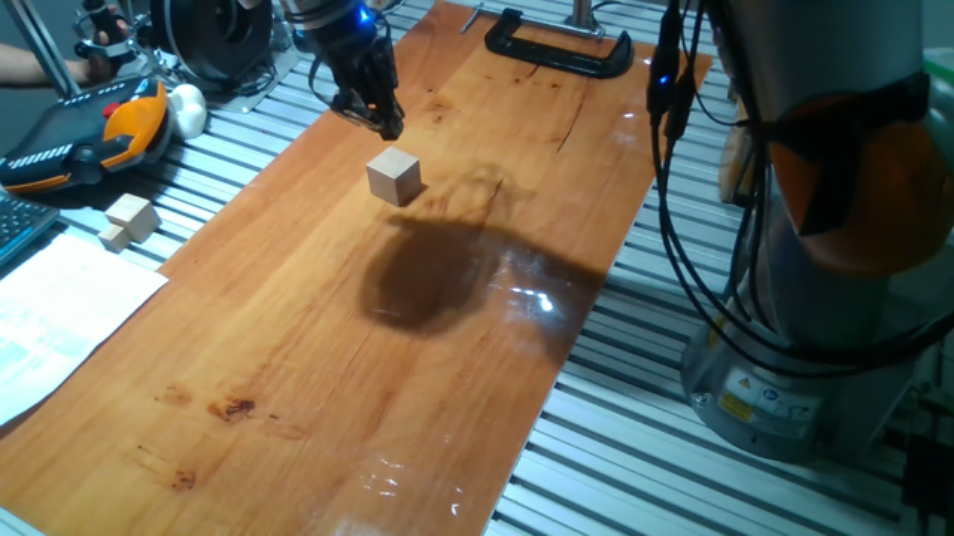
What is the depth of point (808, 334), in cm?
65.5
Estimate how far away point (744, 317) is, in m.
0.69
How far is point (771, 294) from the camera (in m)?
0.68
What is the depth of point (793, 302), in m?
0.66
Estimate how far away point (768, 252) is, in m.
0.69
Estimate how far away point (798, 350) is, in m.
0.66
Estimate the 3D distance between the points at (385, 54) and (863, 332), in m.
0.60
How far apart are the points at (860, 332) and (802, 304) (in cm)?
5.8
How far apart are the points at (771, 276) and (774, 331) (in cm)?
5.5
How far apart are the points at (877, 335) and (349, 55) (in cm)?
60.2
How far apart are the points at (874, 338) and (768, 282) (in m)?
0.11
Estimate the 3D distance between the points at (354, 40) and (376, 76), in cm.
7.4
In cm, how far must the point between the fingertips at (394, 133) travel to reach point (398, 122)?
1.5
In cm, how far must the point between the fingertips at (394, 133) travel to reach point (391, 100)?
4.5
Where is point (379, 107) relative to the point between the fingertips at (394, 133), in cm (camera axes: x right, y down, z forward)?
-1.1, -2.0, -5.2
